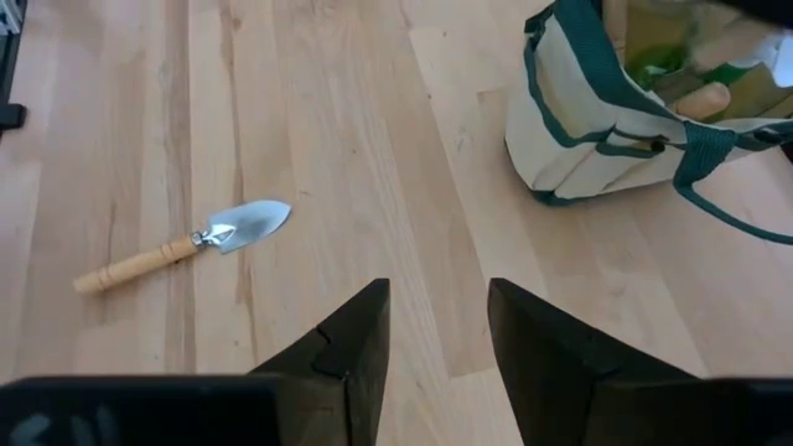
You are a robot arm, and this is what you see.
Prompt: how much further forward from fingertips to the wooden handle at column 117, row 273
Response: 187 millimeters

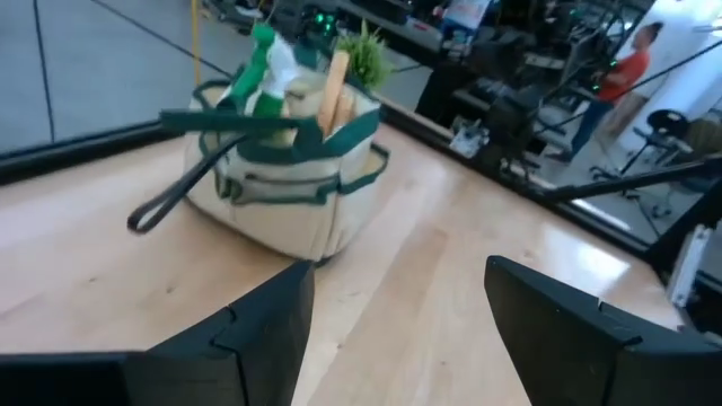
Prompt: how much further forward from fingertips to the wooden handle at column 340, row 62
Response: 298 millimeters

